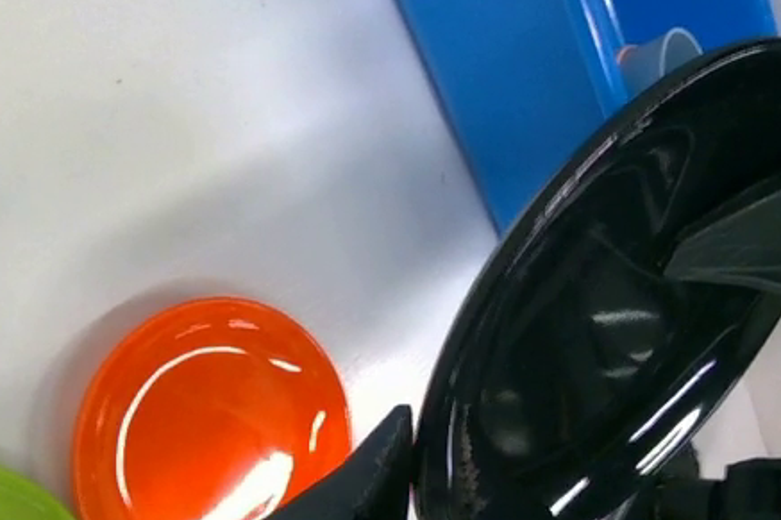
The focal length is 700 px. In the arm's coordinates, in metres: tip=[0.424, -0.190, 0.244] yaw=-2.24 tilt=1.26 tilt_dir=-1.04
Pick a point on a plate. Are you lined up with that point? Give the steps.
Plate: pixel (603, 315)
Where the gripper would land, going straight down: (61, 450)
Error right in the image ≈ 0.065 m
Error up in the image ≈ 0.034 m
Image right, in the arm's axes = (cos(yaw), sin(yaw)) = (cos(-2.24), sin(-2.24)) = (-0.620, -0.784)
Image up, in the arm's axes = (-sin(yaw), cos(yaw)) = (0.784, -0.620)
Move = error right · image right + error up · image up = 0.065 · (-0.620, -0.784) + 0.034 · (0.784, -0.620) = (-0.014, -0.072) m
Target = tip + move = (0.424, -0.190) + (-0.014, -0.072) = (0.410, -0.262) m
Distance to move = √((-0.014)² + (-0.072)²) = 0.073 m
Lined up (within 0.02 m)? 0.073 ≥ 0.02, so no
